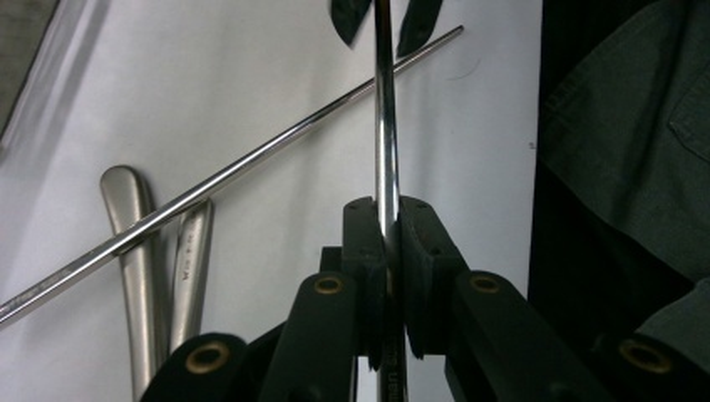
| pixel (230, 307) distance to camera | 15.0 centimetres |
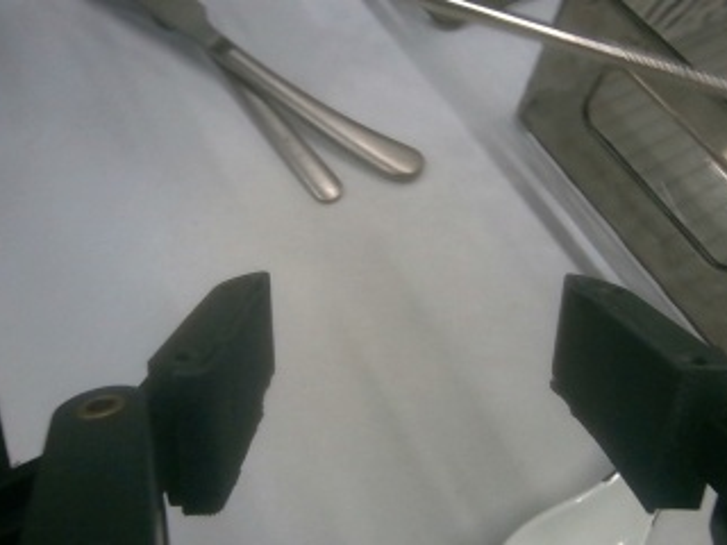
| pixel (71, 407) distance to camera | 6.5 centimetres |
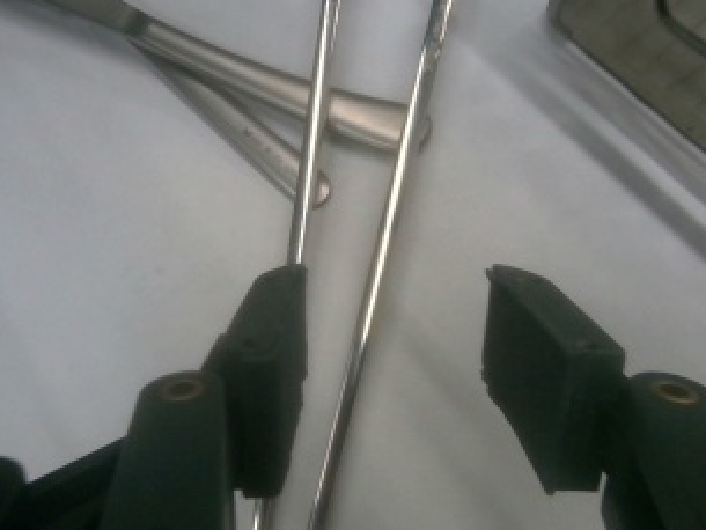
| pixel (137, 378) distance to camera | 15.8 centimetres |
